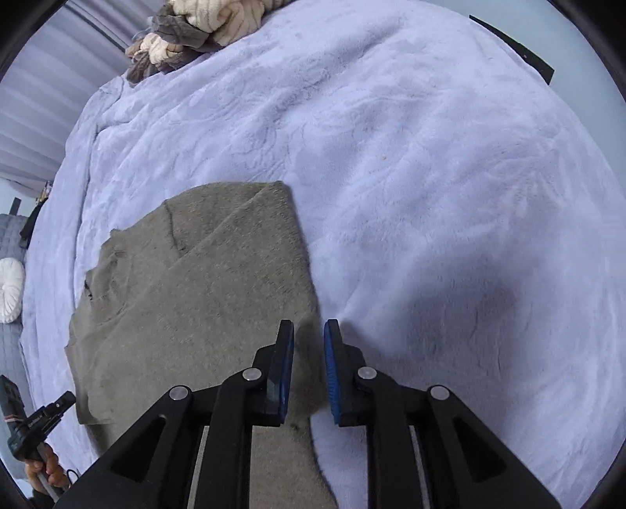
**What is the Euclidean distance between pixel 422,325 and pixel 331,264?
[1] 98 mm
[2] 35 mm
[3] 58 mm**
3

**whats closer to the camera pixel 281,453 or pixel 243,387
[1] pixel 243,387
[2] pixel 281,453**
1

**How far would I have to move to get from pixel 385,328 to pixel 481,314 in a straight line?
[1] 51 mm
[2] 93 mm**
1

**Pixel 347,401 nearer to the lens than pixel 481,314?
[1] No
[2] Yes**
2

**how about pixel 331,264, is it farther than 90 mm from the camera
[1] Yes
[2] No**
1

**How far is pixel 422,325 from me, looking through this camera?
[1] 221 mm
[2] 924 mm
[3] 452 mm
[4] 108 mm**
4

